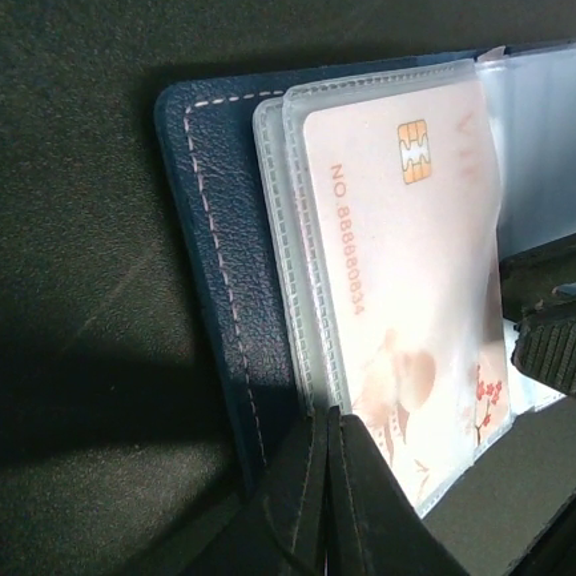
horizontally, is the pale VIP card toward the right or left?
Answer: Right
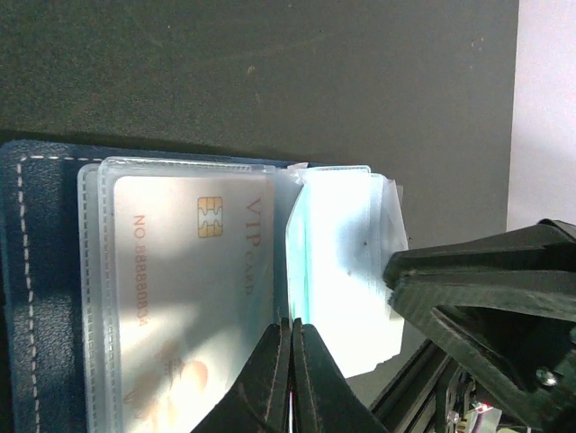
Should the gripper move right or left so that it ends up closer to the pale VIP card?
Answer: Left
